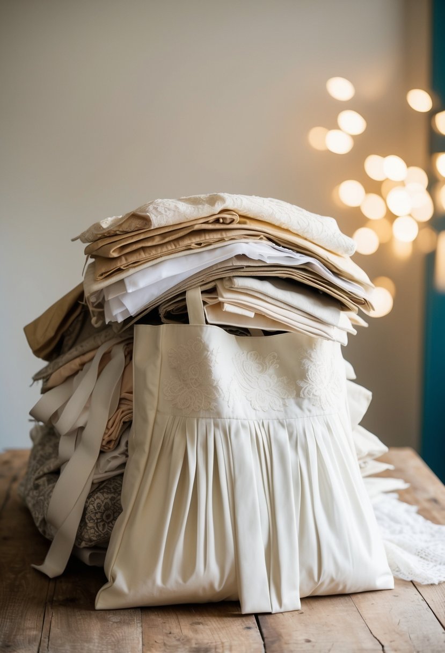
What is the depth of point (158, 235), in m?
1.228
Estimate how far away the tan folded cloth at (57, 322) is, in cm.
168.9
